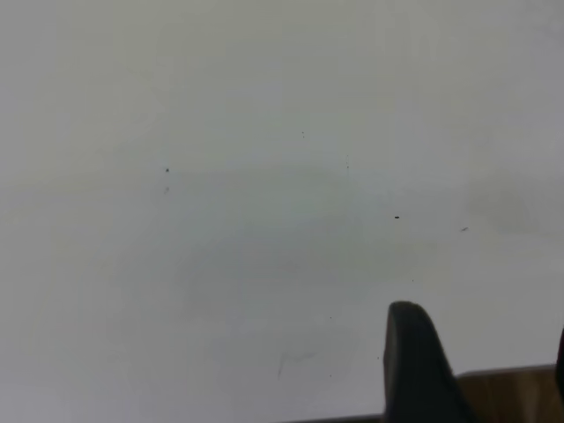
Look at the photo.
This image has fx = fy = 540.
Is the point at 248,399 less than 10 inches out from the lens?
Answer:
No
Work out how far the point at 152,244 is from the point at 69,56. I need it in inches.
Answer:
9.5 inches
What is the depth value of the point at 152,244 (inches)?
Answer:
18.4 inches
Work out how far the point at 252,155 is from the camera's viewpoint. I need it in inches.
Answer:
19.9 inches
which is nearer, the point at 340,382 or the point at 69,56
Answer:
The point at 340,382
